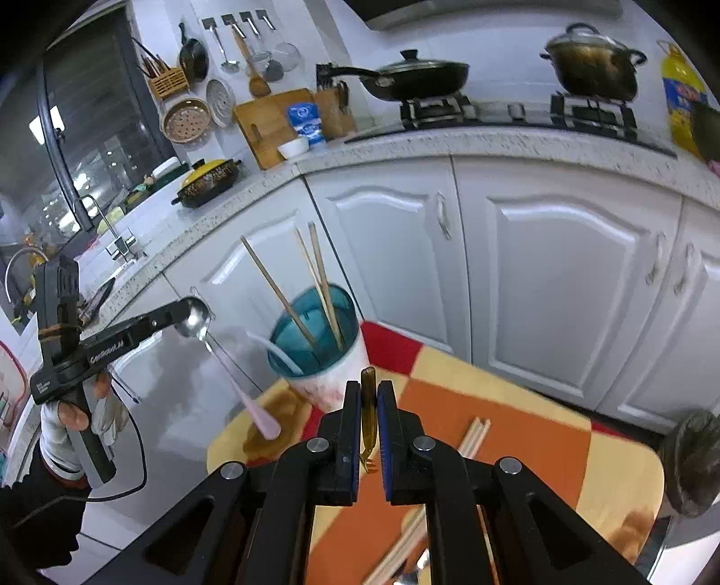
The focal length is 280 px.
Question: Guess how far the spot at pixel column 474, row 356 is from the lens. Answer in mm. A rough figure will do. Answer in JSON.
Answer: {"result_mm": 812}

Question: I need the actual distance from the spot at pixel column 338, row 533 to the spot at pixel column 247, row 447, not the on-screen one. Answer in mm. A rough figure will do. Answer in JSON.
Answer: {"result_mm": 199}

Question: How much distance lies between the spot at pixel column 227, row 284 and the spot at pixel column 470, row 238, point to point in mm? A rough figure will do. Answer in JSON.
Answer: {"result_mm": 587}

